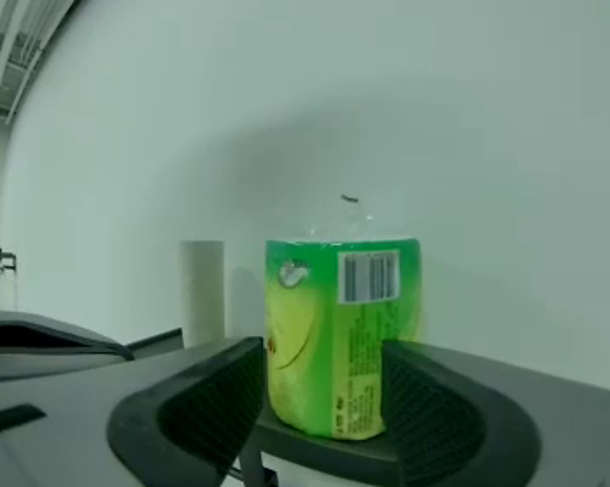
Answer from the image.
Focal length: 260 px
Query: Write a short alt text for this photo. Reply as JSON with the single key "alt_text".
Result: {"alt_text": "A robot gripper's two dark fingers on either side of a green and yellow package with a barcode, in front of a pale wall."}
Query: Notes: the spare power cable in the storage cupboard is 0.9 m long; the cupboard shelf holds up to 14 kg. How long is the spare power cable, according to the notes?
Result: The spare power cable is 0.9 m long.
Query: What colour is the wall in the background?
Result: Pale grey-green
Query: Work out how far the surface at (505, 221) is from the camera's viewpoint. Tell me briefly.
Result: About 6.0 inches.
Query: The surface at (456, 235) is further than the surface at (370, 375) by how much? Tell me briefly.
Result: The gap is 2.0 inches.
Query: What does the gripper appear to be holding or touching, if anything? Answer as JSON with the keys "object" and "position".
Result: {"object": "green and yellow package with a barcode label", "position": "between the two gripper fingers"}
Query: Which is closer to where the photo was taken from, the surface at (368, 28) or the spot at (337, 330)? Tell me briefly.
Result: Pretty sure it's the spot at (337, 330).
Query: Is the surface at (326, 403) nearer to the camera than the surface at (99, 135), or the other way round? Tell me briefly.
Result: The nearer one is the surface at (326, 403).
